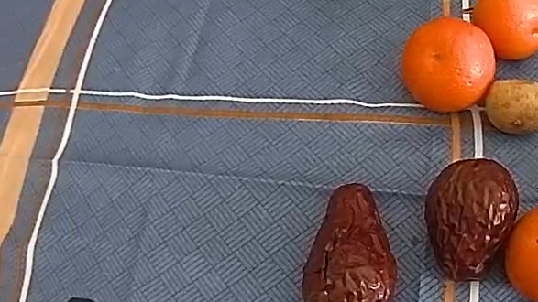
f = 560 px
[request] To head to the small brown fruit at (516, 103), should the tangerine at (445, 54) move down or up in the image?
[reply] down
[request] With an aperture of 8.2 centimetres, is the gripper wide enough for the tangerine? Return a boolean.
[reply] true
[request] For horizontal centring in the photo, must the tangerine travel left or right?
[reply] left
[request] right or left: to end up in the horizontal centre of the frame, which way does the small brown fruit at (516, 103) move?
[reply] left
